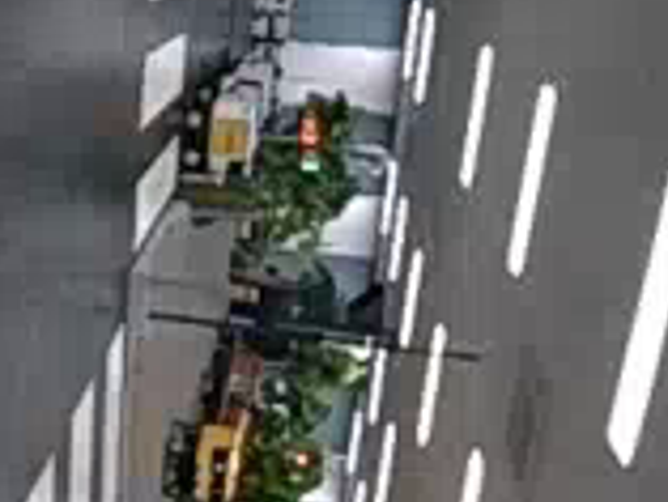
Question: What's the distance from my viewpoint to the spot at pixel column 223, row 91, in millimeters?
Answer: It's about 9211 millimeters away.

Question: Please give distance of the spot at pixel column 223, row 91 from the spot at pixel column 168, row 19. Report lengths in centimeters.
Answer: I'd say 196.0 centimeters.

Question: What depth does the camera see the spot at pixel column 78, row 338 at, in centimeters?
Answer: That's 534.5 centimeters.

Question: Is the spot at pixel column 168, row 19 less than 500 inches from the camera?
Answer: yes

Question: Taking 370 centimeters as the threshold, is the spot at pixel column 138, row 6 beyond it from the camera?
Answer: yes

